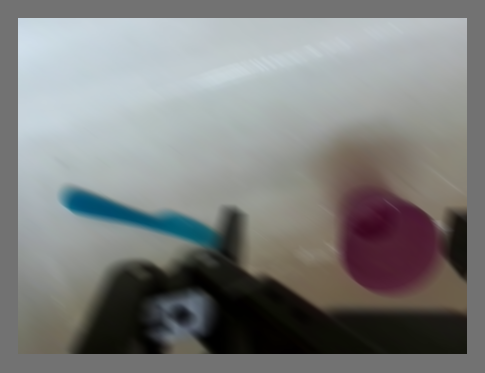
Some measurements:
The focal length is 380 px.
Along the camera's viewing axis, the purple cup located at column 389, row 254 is 34 centimetres out.
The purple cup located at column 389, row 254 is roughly 9 centimetres across.
